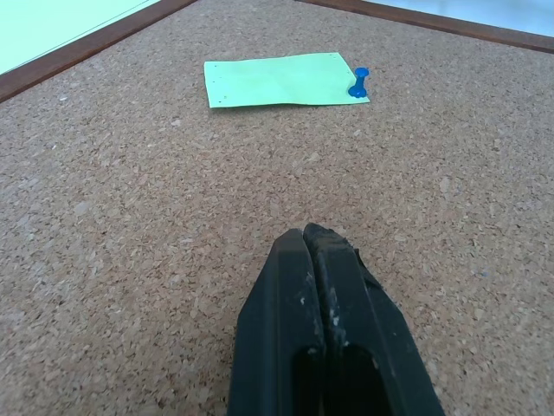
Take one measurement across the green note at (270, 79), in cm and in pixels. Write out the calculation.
Physical size ≈ 7.6 cm
Endpoints: (205, 82), (366, 77)
Apparent size = √((366 - 205)² + (82 - 77)²) = 161 px
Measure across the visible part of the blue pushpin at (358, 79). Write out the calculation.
Physical size ≈ 1.3 cm
Endpoints: (357, 97), (360, 68)
Apparent size = √((360 - 357)² + (97 - 68)²) = 29 px
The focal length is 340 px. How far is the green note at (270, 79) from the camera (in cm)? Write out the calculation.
Distance from the camera = focal length · physical size / apparent size = 340 · 7.6 / 161 = 16.0 cm
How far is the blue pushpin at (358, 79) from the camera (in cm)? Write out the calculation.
Distance from the camera = focal length · physical size / apparent size = 340 · 1.3 / 29 = 15.2 cm
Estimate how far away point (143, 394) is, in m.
0.079
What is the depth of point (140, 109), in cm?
15.0
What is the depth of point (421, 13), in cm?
22.7
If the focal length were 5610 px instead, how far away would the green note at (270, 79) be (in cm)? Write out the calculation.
Distance from the camera = focal length · physical size / apparent size = 5610 · 7.6 / 161 = 264.8 cm
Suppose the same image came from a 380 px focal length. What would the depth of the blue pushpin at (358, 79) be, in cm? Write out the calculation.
Distance from the camera = focal length · physical size / apparent size = 380 · 1.3 / 29 = 17.0 cm
